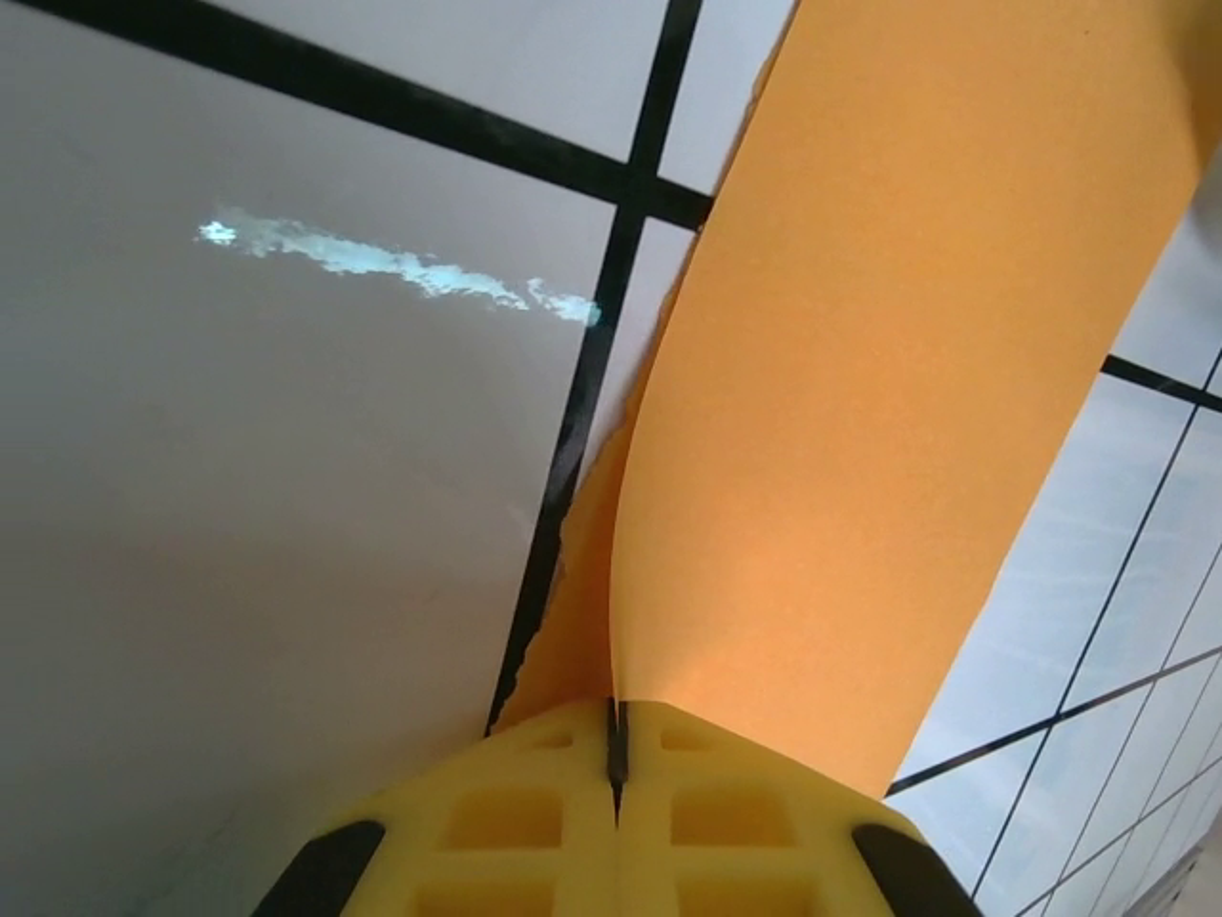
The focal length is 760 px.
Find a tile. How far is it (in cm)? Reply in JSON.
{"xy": [1007, 679], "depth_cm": 18.6}
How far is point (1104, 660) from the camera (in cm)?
23.2
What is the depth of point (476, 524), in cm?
7.7
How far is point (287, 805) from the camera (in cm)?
7.6
